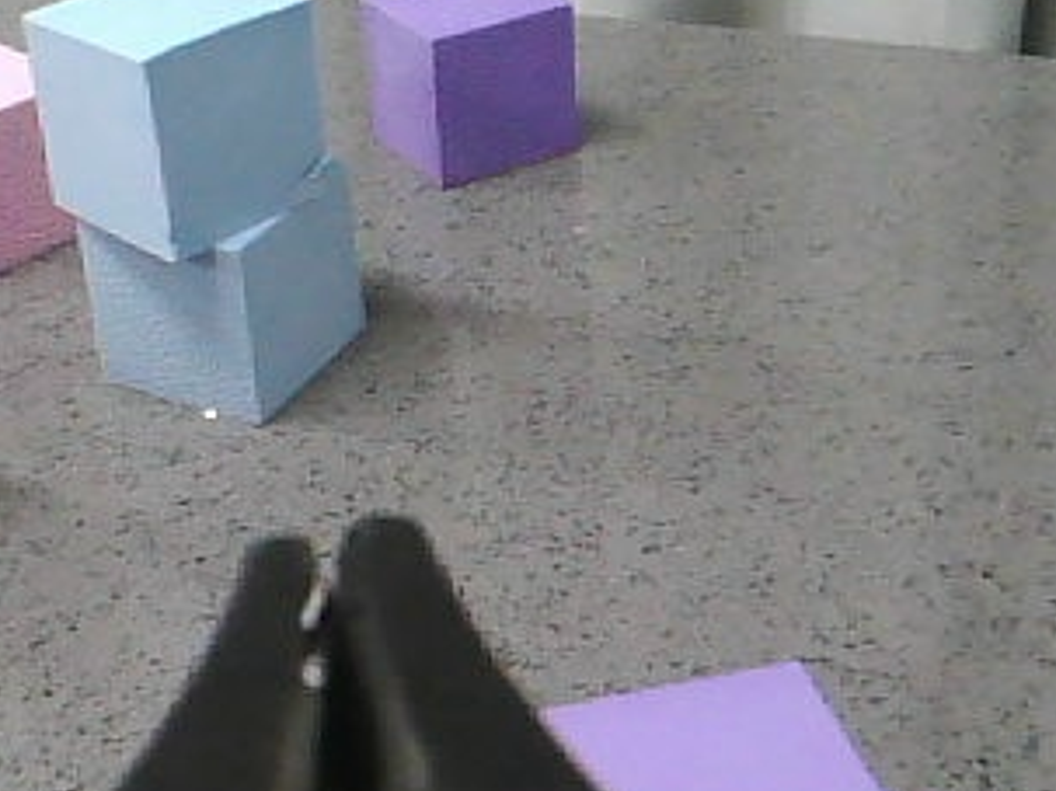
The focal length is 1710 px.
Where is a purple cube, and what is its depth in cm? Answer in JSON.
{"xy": [475, 47], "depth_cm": 61.5}
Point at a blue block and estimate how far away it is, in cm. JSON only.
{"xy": [179, 106], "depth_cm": 45.9}
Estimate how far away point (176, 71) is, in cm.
45.5
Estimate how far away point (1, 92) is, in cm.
60.0
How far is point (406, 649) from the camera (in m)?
0.09
